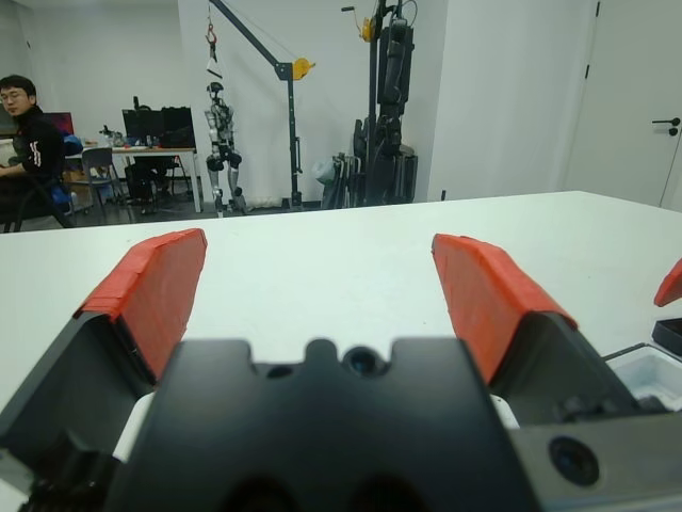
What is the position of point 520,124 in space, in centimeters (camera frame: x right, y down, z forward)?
(99.9, -72.1, 159.5)

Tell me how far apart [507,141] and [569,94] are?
362 mm

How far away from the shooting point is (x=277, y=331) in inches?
9.63

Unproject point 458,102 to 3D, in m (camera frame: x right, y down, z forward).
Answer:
(0.657, -0.788, 1.523)

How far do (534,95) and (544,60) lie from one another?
0.153 m

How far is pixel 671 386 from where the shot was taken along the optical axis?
0.185 meters

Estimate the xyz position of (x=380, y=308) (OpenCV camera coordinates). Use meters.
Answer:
(0.053, 0.035, 0.282)

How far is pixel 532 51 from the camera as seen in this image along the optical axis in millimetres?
1474

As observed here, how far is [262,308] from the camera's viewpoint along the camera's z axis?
275 millimetres

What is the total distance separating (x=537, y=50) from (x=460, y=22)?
41.0 cm

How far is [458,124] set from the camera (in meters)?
1.560

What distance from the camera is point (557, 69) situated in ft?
4.961

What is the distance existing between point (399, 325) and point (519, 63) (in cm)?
181.3

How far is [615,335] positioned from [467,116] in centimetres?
159.2

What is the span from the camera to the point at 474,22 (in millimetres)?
1404

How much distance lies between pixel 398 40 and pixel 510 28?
3.040 feet

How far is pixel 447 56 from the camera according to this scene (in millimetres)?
1442

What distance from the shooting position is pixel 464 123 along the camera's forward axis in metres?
1.561
